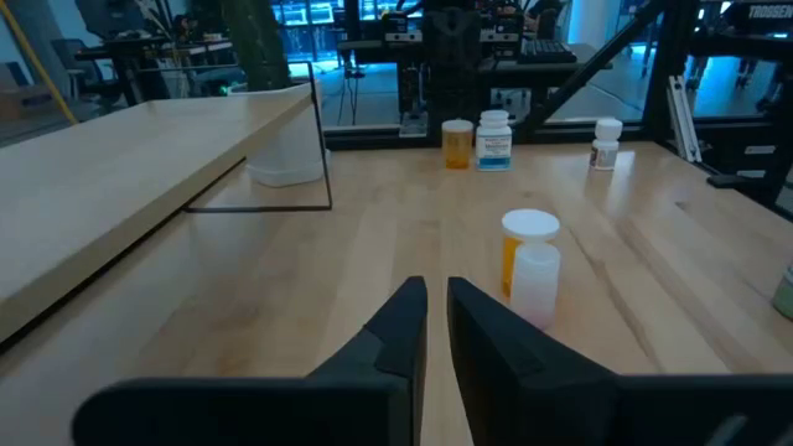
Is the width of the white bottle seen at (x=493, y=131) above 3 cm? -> yep
